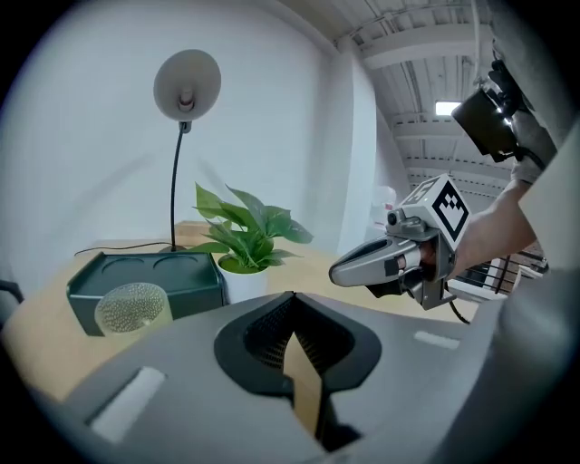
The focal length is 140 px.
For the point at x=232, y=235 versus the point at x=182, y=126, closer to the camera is the point at x=232, y=235.
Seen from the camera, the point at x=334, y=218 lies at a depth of 94.9 cm.
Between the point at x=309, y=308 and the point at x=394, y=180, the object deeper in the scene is the point at x=394, y=180.
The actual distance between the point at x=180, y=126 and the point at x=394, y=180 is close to 350.1 cm.
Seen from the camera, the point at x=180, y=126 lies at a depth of 28.5 cm.
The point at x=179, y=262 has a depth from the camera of 20.6 cm.
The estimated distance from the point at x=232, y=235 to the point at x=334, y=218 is 85.9 cm.
